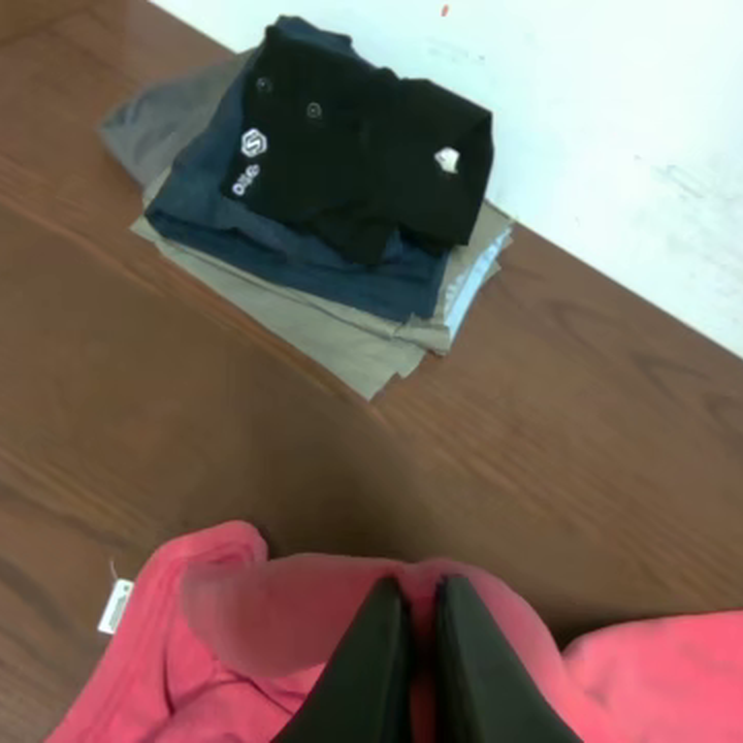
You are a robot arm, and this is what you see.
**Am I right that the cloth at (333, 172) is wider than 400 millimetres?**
Nope

